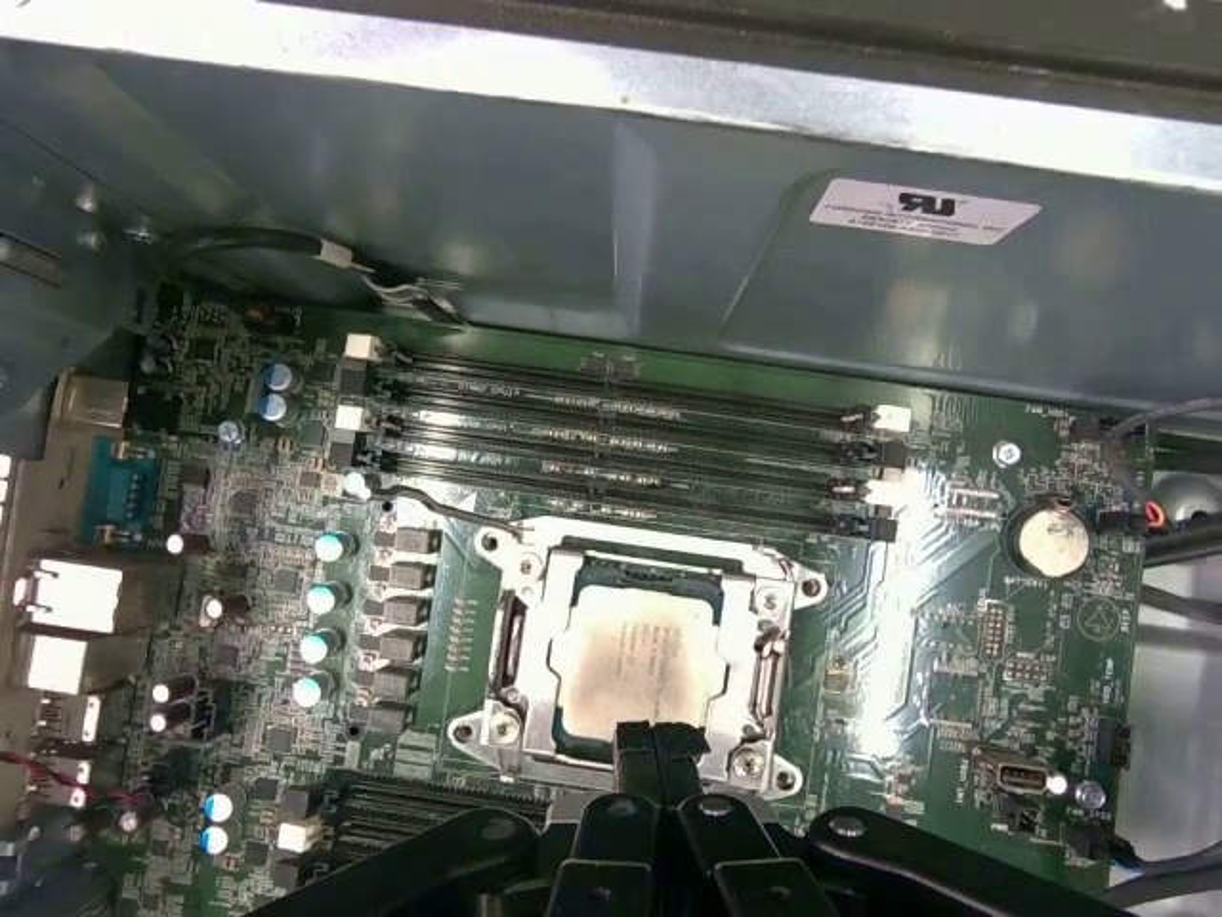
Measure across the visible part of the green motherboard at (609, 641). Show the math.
Real size ≈ 27.9 cm
Endpoints: (180, 606), (1129, 684)
Size in pixels = sqrt((1129 - 180)^2 + (684 - 606)^2) = 952 px
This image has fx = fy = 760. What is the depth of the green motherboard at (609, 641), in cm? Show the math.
Depth = focal length * real size / size in pixels = 760 * 27.9 / 952 = 22.3 cm
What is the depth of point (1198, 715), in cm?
23.0
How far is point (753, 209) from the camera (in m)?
0.122
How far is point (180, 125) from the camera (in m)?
0.128
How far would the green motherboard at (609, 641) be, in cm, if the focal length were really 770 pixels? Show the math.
Depth = focal length * real size / size in pixels = 770 * 27.9 / 952 = 22.6 cm
